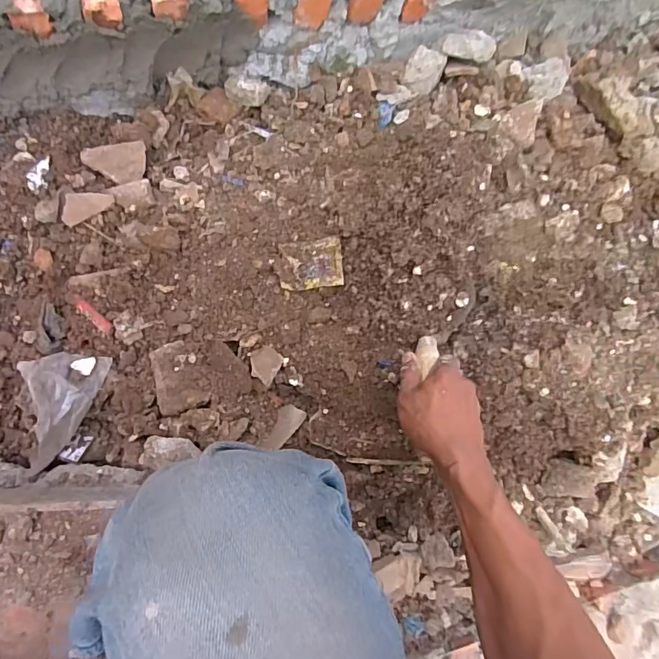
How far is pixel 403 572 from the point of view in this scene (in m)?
0.56

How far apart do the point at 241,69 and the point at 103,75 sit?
0.614 ft

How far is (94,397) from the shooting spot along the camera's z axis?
589 mm

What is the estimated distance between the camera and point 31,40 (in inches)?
20.77

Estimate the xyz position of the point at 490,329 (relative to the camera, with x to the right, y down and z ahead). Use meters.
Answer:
(0.199, 0.003, 0.642)

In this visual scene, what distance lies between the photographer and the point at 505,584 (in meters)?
0.39

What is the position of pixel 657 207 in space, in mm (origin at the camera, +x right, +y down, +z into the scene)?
(413, -153, 680)

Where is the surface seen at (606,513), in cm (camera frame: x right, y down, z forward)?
(34.9, 24.0, 65.3)

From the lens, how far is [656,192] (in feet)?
2.24

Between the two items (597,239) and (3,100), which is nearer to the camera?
(3,100)

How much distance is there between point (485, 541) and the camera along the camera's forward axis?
0.41 m

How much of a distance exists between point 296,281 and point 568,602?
0.42 metres

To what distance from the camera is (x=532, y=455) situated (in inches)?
23.86

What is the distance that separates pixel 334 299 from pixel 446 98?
0.34 meters

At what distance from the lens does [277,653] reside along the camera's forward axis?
170mm

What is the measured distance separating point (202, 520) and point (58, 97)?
2.046ft

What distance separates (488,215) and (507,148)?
88mm

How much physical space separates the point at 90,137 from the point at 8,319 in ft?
0.89

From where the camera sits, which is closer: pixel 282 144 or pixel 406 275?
pixel 406 275

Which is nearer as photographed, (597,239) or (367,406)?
(367,406)

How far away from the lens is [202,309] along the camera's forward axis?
60.7cm
